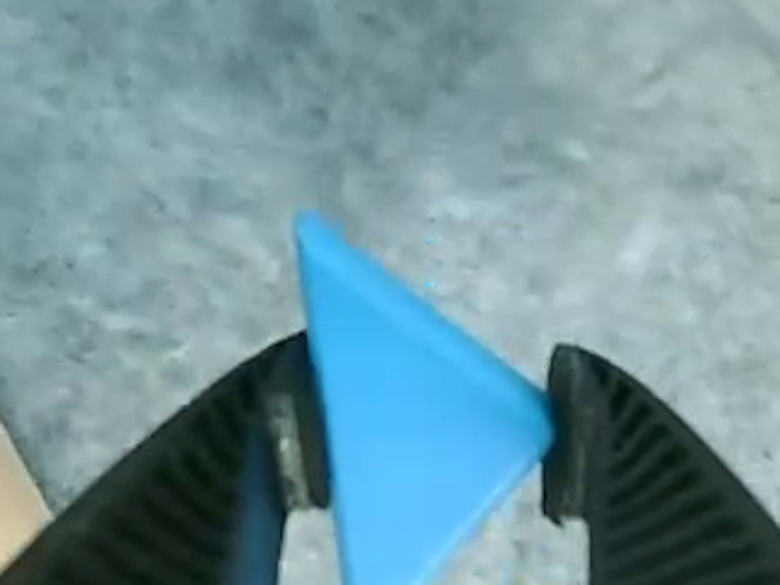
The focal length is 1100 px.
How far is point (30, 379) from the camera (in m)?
0.15
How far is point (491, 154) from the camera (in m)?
0.16
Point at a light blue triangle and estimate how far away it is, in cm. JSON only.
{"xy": [405, 439], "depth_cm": 11.3}
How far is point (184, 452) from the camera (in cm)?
10.2
